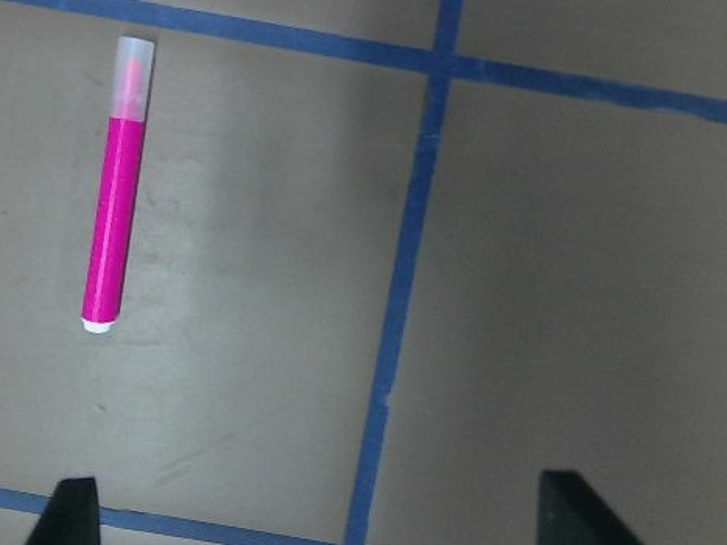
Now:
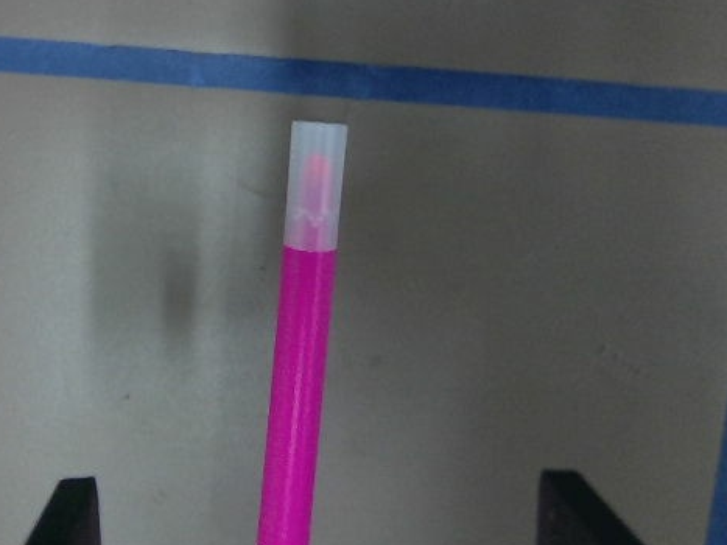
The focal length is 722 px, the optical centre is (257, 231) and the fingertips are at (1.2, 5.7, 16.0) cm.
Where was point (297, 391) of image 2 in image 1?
[111, 208]
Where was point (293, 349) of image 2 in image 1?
[111, 182]
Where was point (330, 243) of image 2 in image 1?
[139, 117]
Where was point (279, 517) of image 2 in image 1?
[96, 287]
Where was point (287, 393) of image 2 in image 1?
[105, 210]
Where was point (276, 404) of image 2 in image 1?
[99, 217]
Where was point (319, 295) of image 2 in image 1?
[131, 148]
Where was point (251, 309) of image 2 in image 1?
[89, 160]
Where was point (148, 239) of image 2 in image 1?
[25, 110]
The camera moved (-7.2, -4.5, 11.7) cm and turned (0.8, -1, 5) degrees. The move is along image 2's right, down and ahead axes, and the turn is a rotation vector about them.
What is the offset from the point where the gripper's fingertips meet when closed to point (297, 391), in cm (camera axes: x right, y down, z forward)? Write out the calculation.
Match in image 1: (111, 208)
Lens distortion: small
Without the rotation = (111, 208) rotated by (-0.8, 1, -5) degrees = (123, 230)
Parallax in x = 123 − 297 = -174 px
Pixels from centre = 123 − 257 = -134 px
Depth = (focal length × move right − pixels from centre × move ahead) / parallax = (722 × (-7.2) − (-134) × 11.7) / (-174) = (-5198.4 − (-1567.8)) / (-174) = -3630.6 / (-174) = 20.9 cm
Right of the camera = (x − centre x) × depth / focal length = (297 − 257) × 20.9 / 722 = 1.2 cm
Down from the camera = (y − centre y) × depth / focal length = (391 − 231) × 20.9 / 722 = 4.6 cm
From the fingertips = (right, down, depth) − fingertips = (1.2, 4.6, 20.9) − (1.2, 5.7, 16.0) = (0.0, -1.1, 4.9) cm
Between the fingers? no
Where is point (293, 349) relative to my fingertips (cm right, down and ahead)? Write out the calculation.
Match in image 1: (111, 182)
Lens distortion: small
Without the rotation = (111, 182) rotated by (-0.8, 1, -5) degrees = (121, 205)
Parallax in x = 121 − 293 = -172 px
Pixels from centre = 121 − 257 = -136 px
Depth = (focal length × move right − pixels from centre × move ahead) / parallax = (722 × (-7.2) − (-136) × 11.7) / (-172) = (-5198.4 − (-1591.2)) / (-172) = -3607.2 / (-172) = 21.0 cm
Right of the camera = (x − centre x) × depth / focal length = (293 − 257) × 21.0 / 722 = 1.0 cm
Down from the camera = (y − centre y) × depth / focal length = (349 − 231) × 21.0 / 722 = 3.4 cm
From the fingertips = (right, down, depth) − fingertips = (1.0, 3.4, 21.0) − (1.2, 5.7, 16.0) = (-0.2, -2.3, 5.0) cm
Between the fingers? no
